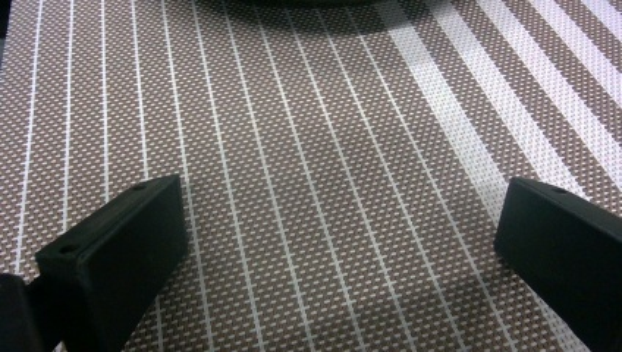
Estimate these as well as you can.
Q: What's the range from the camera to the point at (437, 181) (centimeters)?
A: Approximately 10.4cm
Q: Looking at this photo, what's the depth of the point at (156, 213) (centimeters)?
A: Approximately 7.3cm
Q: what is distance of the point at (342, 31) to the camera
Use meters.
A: Approximately 0.133m
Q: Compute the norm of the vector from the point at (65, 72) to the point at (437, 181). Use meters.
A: Approximately 0.146m
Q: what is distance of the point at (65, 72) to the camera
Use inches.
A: Approximately 4.9in
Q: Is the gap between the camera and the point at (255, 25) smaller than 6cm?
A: No
